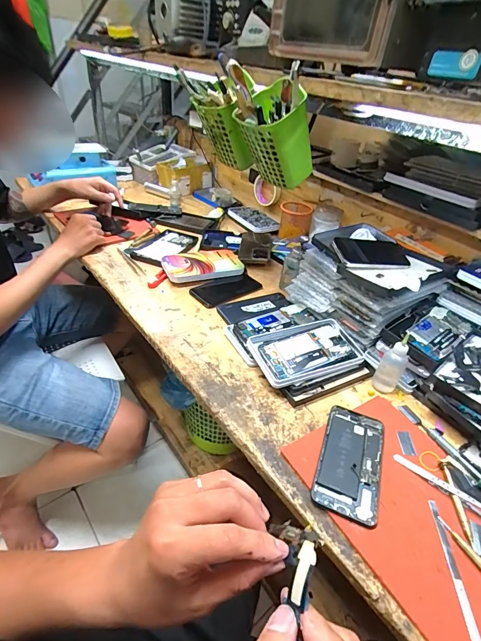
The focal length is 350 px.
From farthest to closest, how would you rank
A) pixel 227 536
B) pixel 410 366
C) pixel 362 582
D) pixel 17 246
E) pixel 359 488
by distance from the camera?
pixel 17 246 → pixel 410 366 → pixel 359 488 → pixel 362 582 → pixel 227 536

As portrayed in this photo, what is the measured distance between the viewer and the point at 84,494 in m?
1.04

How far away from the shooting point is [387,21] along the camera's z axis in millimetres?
426

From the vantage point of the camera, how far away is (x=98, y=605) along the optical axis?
0.851 feet

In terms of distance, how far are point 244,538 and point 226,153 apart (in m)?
0.58

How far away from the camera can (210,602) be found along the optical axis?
0.24m

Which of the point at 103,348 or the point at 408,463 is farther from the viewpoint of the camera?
the point at 103,348

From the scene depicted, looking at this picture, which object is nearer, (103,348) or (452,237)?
(452,237)

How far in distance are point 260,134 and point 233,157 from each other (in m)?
0.13

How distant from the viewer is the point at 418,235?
2.414 feet

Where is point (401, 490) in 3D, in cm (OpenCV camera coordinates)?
(19.7, 20.8, 42.4)

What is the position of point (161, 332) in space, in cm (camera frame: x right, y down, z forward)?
(-14.1, 2.1, 62.0)

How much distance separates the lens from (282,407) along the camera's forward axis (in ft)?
1.69

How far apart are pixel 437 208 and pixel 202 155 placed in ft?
2.68

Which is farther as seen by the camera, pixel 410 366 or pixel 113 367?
pixel 113 367

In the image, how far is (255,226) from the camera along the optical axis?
982mm

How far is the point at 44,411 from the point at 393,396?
661 millimetres

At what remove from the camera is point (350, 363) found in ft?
1.87

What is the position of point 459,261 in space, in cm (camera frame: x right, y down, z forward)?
(42.2, -11.3, 66.8)

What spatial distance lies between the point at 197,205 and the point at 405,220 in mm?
635

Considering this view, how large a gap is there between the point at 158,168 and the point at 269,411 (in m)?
0.92

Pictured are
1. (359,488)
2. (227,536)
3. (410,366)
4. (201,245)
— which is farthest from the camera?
(201,245)

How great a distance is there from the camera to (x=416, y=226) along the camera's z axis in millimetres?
738
